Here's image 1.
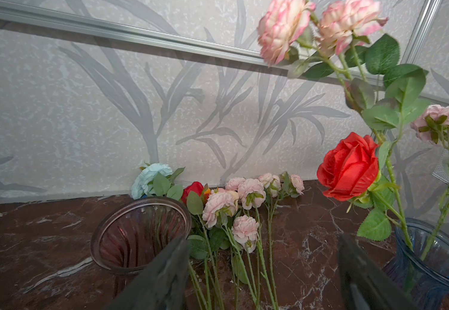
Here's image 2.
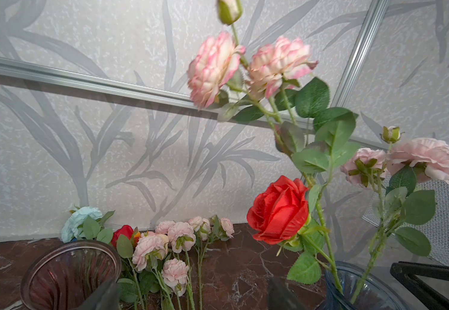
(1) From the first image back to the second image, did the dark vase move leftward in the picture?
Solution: Yes.
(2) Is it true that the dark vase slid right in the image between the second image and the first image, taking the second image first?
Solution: Yes.
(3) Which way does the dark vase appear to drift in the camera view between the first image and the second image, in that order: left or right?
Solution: Left.
